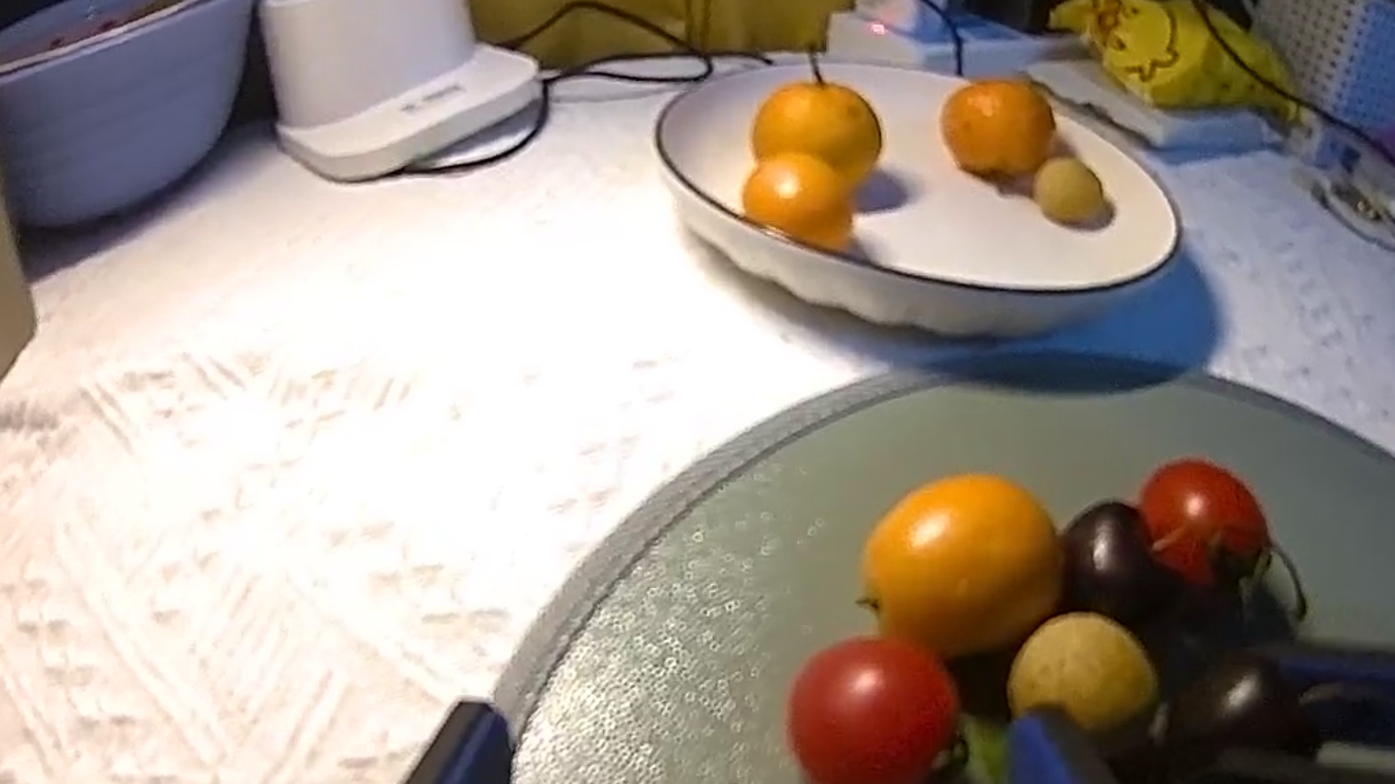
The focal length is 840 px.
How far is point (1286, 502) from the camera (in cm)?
19.2
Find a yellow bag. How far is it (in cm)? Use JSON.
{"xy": [1158, 48], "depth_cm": 33.6}
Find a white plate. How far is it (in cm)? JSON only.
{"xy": [946, 252], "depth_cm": 25.2}
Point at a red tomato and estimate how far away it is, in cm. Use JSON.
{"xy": [869, 705], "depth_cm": 12.0}
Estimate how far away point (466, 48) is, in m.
0.313
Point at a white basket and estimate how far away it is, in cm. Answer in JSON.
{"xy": [1357, 48], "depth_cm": 35.2}
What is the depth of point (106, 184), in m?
0.228
